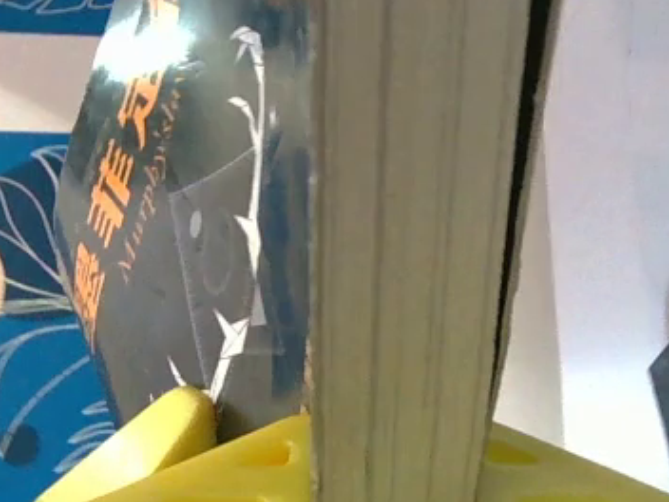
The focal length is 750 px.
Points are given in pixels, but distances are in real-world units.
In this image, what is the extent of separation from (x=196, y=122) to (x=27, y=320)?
2.051 feet

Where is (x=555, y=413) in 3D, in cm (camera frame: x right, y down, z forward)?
(21.4, 15.6, 72.2)

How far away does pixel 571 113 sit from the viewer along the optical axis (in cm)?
65.1

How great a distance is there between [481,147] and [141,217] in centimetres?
13.5

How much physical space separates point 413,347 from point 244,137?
3.44 inches

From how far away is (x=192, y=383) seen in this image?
0.511 ft

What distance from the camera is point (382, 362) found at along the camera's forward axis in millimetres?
61

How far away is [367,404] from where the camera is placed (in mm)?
63

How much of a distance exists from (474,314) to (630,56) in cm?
53.5

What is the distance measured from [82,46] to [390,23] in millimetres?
798

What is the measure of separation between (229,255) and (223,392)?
0.085 feet

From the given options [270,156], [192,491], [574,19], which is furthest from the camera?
[574,19]

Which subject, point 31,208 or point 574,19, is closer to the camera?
point 574,19

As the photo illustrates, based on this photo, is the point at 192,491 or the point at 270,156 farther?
the point at 270,156

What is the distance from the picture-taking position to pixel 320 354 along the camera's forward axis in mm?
61

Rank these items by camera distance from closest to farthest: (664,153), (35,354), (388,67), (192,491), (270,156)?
1. (388,67)
2. (192,491)
3. (270,156)
4. (664,153)
5. (35,354)

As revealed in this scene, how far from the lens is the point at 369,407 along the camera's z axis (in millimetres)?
63

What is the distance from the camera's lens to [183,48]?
0.536ft

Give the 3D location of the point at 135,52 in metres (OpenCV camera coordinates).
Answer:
(-0.049, -0.049, 0.184)

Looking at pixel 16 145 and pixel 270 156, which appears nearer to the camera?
pixel 270 156

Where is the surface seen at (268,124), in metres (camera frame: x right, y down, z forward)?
(-0.012, -0.023, 0.133)

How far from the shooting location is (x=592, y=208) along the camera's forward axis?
0.60m

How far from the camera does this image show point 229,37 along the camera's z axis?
5.76 inches
